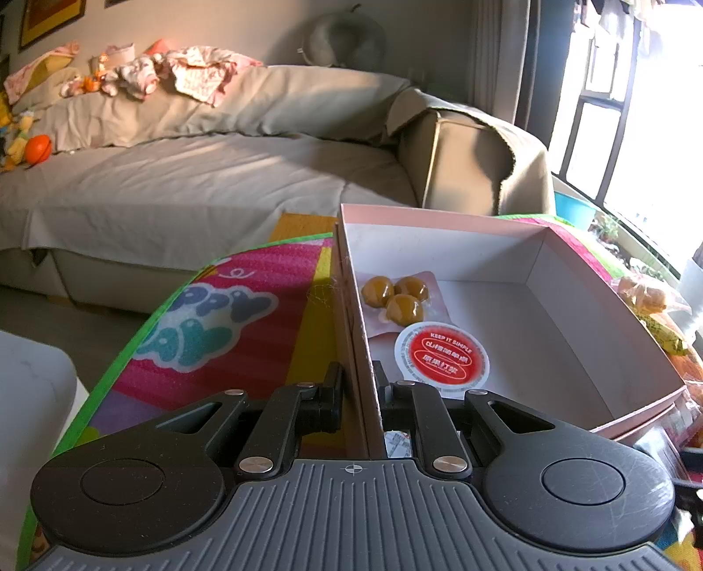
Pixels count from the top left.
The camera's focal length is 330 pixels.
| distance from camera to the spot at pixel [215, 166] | 73.6 centimeters |
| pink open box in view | yes |
